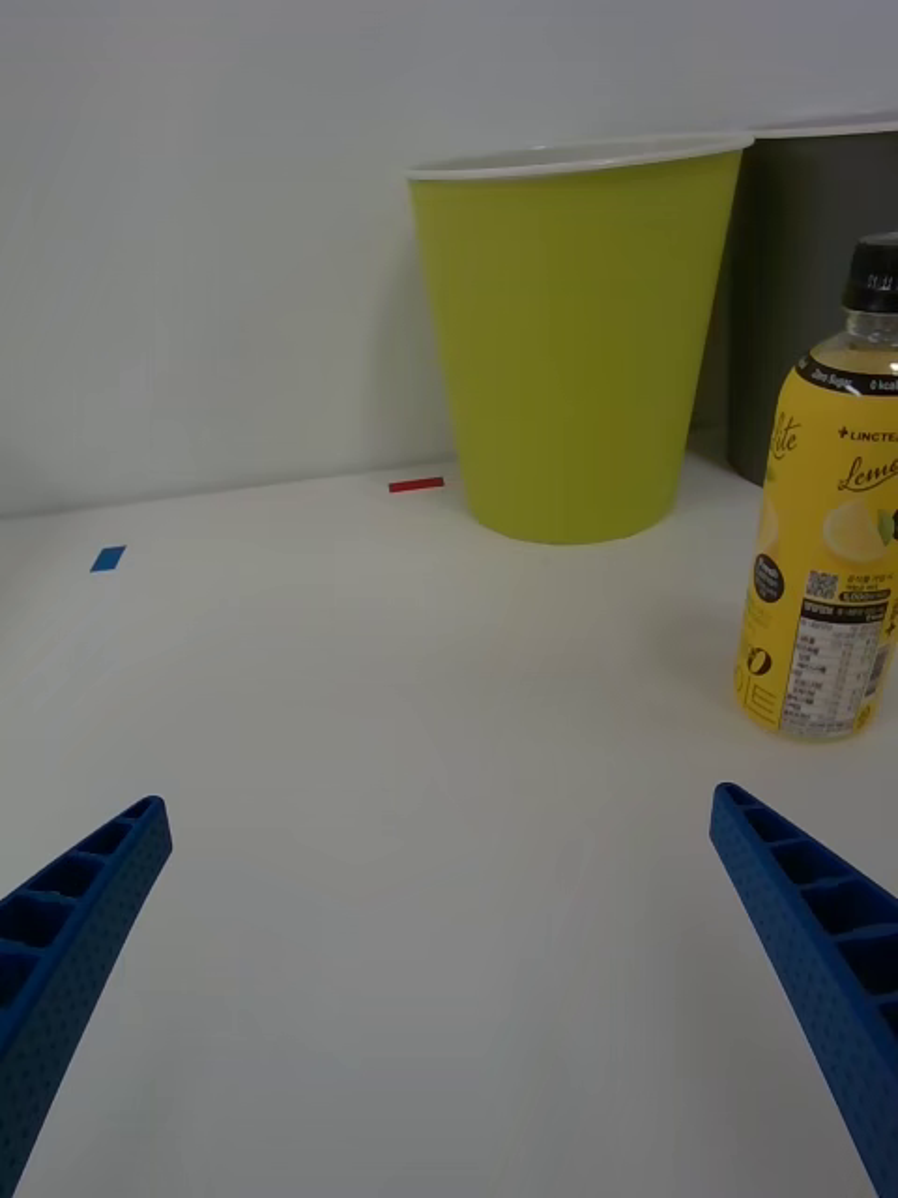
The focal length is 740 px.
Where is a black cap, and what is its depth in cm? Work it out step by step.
Location: (869, 276)
Edge pixels: (869, 236), (869, 311)
Span in pixels = 311 - 236 = 75 px
Physical span ~ 2.4 cm
Depth = focal length * physical span / span in pixels = 740 * 2.4 / 75 = 23.7 cm
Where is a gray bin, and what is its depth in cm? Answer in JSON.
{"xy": [799, 210], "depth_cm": 43.1}
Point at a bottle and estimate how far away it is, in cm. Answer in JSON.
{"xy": [822, 605], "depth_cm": 29.5}
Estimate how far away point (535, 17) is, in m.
0.49
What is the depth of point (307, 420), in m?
0.62
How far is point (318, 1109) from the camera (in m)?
0.22
